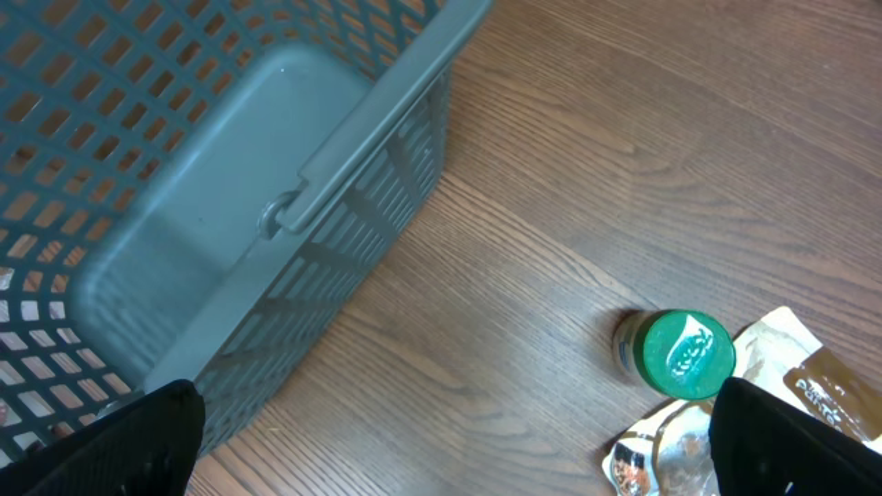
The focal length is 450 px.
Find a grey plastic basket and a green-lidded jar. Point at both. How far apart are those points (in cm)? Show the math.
Grey plastic basket: at (222, 138), depth ≈ 44.3 cm
Green-lidded jar: at (671, 343), depth ≈ 32.3 cm
Offset across the image ≈ 42.5 cm
Depth offset = 44.3 − 32.3 = 12.0 cm
Straight-line distance = √(offset across the image² + depth offset²) = √(42.5² + 12.0²) = 44.2 cm
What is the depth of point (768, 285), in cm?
40.6
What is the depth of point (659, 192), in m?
0.430
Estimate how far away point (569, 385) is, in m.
0.408
